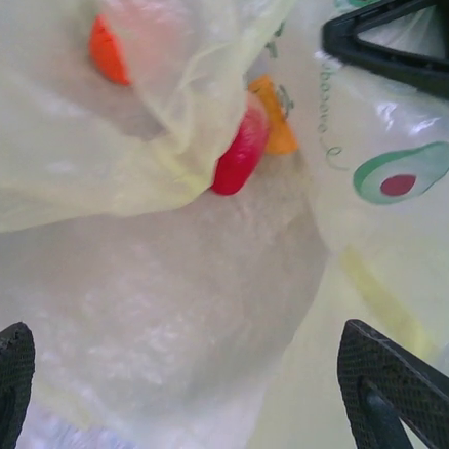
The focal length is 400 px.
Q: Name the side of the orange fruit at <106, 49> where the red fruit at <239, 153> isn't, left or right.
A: Left.
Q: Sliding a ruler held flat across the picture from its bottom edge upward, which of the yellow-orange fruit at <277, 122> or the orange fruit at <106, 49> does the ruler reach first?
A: The yellow-orange fruit.
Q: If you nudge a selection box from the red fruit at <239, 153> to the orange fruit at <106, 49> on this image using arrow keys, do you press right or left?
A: Left.
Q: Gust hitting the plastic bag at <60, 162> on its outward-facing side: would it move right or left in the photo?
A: Right.
